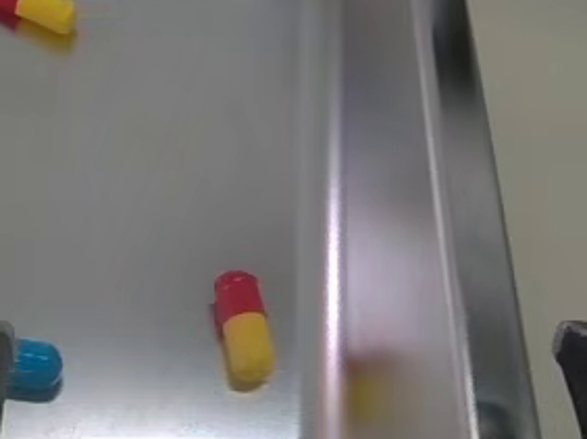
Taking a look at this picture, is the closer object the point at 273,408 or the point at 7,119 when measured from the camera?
the point at 273,408

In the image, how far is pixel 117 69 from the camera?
18.0 cm

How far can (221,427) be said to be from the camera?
13.2 cm

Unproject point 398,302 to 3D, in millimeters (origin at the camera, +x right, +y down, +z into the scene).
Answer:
(17, 14, 139)

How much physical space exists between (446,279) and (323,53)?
80mm

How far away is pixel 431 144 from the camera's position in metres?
0.152

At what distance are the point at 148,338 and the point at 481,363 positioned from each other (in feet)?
0.181

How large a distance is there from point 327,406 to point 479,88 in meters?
0.069

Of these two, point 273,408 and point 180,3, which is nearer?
point 273,408

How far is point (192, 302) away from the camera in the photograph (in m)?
0.146

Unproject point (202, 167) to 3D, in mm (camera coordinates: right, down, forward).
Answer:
(-18, -10, 167)

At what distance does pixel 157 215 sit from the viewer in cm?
15.7

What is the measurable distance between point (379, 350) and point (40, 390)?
56mm

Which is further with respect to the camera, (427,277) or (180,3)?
(180,3)

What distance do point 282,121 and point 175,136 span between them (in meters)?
0.024

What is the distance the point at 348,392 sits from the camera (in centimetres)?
13.8

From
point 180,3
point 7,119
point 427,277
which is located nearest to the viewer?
point 427,277

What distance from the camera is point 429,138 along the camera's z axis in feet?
0.502

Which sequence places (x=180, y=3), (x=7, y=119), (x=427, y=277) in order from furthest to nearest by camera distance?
(x=180, y=3), (x=7, y=119), (x=427, y=277)

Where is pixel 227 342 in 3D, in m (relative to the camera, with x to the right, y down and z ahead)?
(-0.011, 0.021, 0.140)

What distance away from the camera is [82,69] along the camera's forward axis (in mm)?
178

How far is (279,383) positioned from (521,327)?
0.132ft

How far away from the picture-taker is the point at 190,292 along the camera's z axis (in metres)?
0.147
